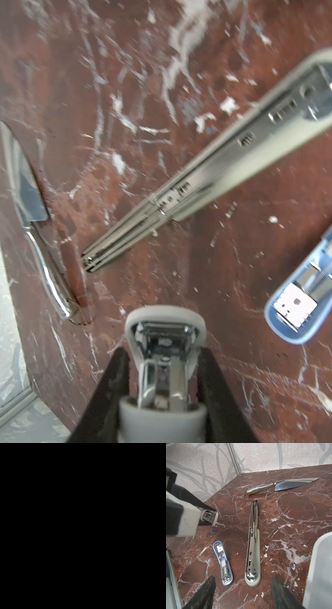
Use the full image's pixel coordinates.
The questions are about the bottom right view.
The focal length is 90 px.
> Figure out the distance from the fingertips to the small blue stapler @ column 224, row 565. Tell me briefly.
Looks like 0.169 m.
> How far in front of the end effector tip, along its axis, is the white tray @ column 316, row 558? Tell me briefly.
Roughly 0.043 m ahead of the tips.
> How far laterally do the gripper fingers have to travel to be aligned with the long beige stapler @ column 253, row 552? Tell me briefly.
It's 0.030 m right.
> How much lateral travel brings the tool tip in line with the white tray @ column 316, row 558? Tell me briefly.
0.114 m right.
